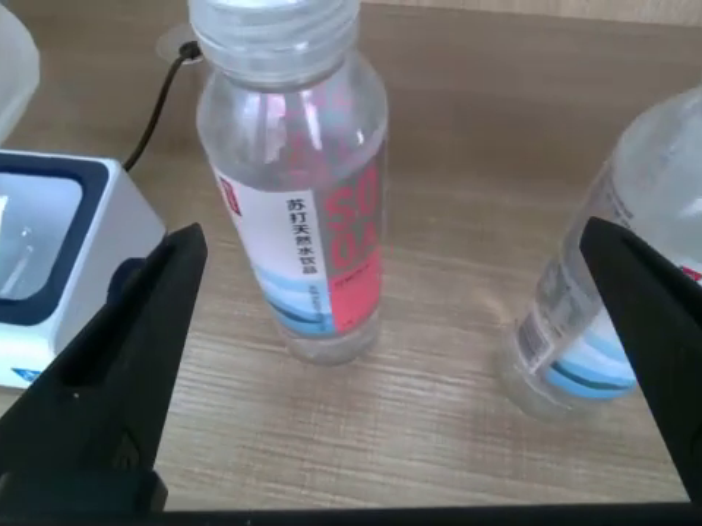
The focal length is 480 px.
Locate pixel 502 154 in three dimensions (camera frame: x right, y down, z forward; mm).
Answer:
(97, -70, 305)

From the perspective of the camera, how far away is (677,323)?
0.082 metres

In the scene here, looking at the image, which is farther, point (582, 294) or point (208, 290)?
point (208, 290)

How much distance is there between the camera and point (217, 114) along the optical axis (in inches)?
4.69

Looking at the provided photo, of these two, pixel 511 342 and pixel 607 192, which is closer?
pixel 607 192

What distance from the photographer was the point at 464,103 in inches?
12.95

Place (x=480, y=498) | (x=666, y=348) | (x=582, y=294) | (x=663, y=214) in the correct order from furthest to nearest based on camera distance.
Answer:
(x=480, y=498)
(x=582, y=294)
(x=663, y=214)
(x=666, y=348)

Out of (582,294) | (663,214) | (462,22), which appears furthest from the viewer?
(462,22)

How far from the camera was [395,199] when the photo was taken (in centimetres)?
29.1

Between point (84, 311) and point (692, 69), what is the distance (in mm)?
419

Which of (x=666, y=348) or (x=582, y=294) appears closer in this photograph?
(x=666, y=348)

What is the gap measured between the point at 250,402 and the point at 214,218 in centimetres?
11.8

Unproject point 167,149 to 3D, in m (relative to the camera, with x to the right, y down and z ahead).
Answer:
(-0.125, -0.078, 0.324)

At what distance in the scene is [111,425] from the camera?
70mm

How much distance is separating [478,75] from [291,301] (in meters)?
0.248

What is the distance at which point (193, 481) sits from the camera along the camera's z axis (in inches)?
8.54

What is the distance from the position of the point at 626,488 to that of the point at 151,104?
0.376 metres

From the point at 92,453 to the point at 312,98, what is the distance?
0.084 metres

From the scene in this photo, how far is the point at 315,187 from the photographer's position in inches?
4.95

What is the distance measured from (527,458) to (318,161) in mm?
176

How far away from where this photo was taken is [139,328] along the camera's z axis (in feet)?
0.271

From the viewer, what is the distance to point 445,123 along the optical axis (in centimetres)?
32.0

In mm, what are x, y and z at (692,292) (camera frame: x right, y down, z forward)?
(63, 6, 87)
